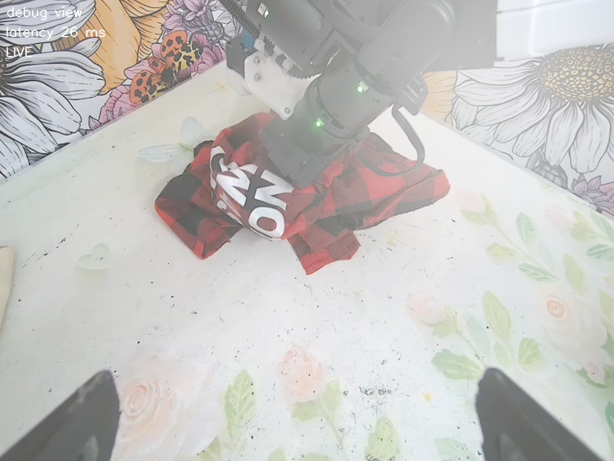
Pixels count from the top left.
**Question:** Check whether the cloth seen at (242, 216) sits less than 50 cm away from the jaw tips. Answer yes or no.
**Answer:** Yes.

